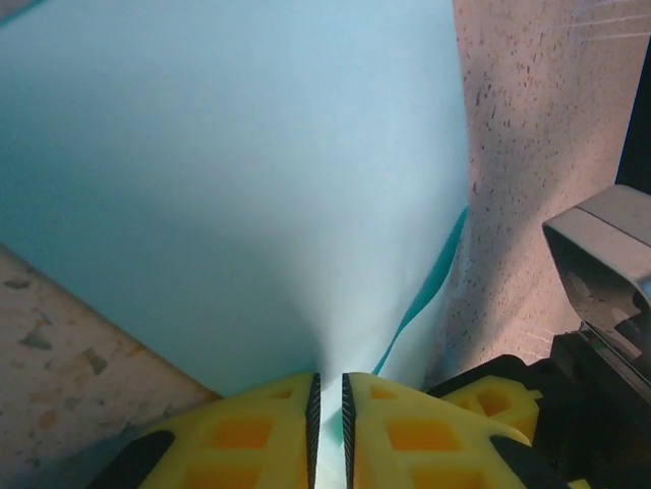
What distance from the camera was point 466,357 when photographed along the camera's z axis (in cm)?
18.8

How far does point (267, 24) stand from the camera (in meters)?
0.066

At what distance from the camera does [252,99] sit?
6.7cm

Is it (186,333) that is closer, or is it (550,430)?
(186,333)

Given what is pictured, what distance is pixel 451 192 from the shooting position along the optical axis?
0.438 ft

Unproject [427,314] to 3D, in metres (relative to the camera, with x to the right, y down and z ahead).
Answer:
(0.037, 0.025, 0.143)

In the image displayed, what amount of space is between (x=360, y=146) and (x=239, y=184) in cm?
3.4

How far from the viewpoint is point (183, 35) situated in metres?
0.056

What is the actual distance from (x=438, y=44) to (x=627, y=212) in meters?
0.065

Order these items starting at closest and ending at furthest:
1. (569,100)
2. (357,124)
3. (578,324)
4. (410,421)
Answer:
1. (410,421)
2. (357,124)
3. (569,100)
4. (578,324)

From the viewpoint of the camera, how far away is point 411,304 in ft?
0.431

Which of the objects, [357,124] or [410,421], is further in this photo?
[357,124]

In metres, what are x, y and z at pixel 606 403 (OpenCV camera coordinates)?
(0.090, 0.051, 0.125)

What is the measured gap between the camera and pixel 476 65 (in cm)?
12.6

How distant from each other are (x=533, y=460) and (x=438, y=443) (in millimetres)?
17

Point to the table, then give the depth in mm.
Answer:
(61, 346), 54 mm

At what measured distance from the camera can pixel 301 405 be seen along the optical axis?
0.071 metres

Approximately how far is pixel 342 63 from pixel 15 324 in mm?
71
